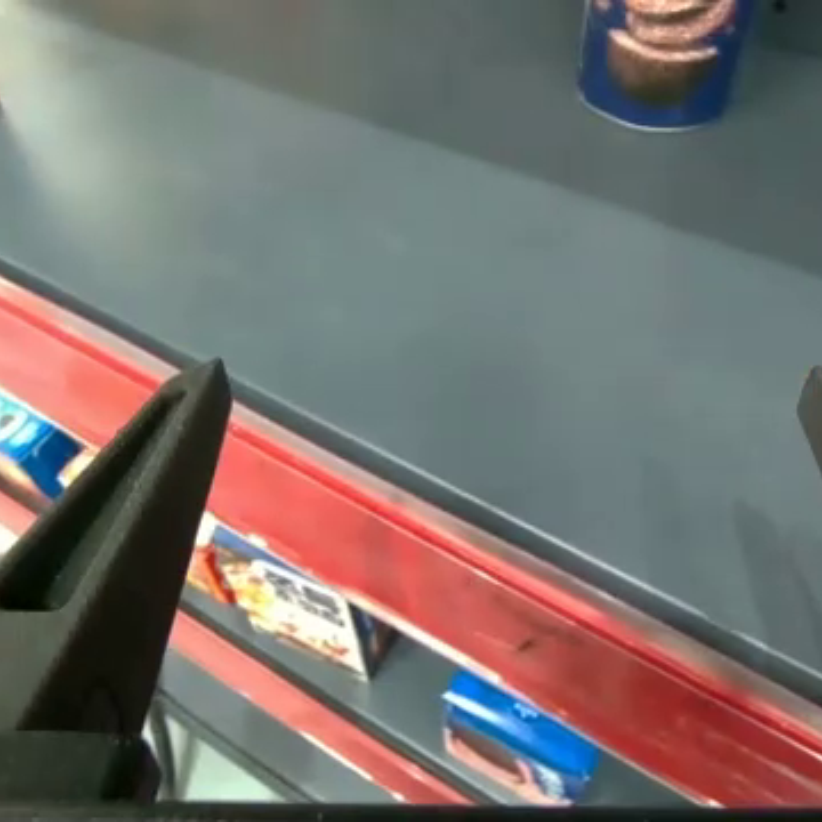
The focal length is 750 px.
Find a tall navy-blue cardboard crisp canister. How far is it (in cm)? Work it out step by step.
Pixel: (661, 44)
Edges: (581, 65), (736, 65)
Span in the image = 736 − 581 = 155 px
Actual span ≈ 6.2 cm
Distance = focal length × actual span / span in the image = 750 × 6.2 / 155 = 30.0 cm
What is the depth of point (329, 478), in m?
0.208
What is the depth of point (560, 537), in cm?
19.5
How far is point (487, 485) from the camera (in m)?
0.205
